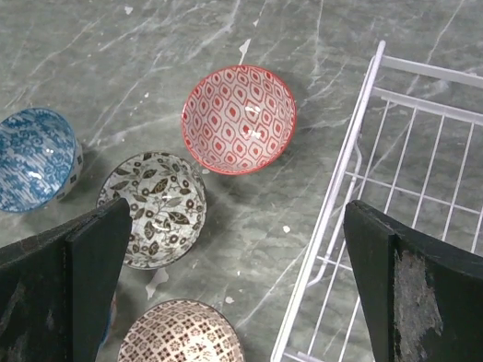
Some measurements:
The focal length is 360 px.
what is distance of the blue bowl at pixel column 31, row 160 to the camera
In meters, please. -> 0.438 meters
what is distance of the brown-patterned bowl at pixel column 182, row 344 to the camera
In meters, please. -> 0.362 meters
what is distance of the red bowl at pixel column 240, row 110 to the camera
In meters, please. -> 0.415 meters
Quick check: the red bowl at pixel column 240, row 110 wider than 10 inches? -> no
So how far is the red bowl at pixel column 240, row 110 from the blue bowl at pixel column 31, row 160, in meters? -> 0.262 meters
